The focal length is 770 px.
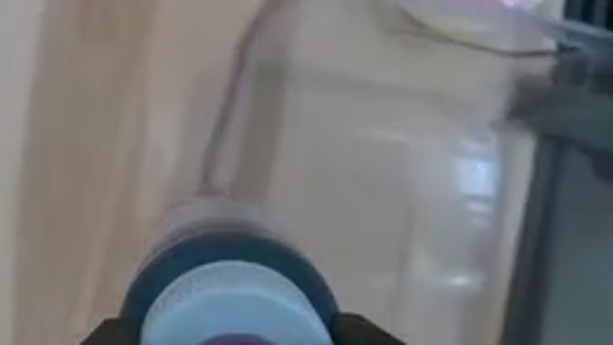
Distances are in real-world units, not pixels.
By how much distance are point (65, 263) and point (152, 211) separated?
0.043 metres

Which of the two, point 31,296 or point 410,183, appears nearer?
point 31,296

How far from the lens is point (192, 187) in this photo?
0.326 metres

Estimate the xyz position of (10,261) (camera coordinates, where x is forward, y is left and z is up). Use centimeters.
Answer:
(29.9, 12.1, -3.6)

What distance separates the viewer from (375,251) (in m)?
0.356

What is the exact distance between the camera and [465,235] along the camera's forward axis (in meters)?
0.371

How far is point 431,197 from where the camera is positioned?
1.197 feet

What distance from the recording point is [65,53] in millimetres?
305

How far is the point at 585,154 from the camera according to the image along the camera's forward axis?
1.279 feet

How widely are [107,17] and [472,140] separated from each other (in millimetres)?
174

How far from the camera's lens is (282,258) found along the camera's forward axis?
11.3 centimetres

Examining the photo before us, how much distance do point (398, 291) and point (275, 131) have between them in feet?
0.308

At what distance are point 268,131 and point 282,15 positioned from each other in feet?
0.164

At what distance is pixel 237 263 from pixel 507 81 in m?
0.290

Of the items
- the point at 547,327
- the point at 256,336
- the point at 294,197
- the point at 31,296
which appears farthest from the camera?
the point at 547,327

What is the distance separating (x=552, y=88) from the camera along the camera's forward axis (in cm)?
38.1

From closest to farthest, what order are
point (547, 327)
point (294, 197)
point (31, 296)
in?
point (31, 296), point (294, 197), point (547, 327)

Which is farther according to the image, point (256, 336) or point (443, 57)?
point (443, 57)

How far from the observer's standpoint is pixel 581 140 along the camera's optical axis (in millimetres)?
388

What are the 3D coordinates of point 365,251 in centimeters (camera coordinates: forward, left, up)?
(35.4, -2.5, -3.6)

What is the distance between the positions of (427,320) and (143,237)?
13.9cm

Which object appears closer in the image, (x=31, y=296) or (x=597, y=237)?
(x=31, y=296)

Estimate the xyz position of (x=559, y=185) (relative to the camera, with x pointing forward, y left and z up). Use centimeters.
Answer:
(38.8, -11.7, -0.7)
